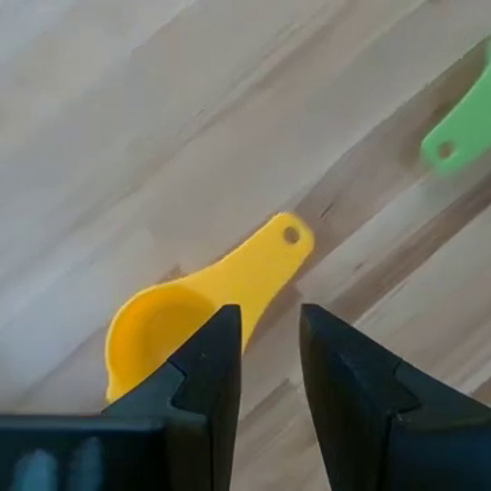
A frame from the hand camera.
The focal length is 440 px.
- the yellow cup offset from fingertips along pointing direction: 4.7 in
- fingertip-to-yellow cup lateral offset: left 1.3 in
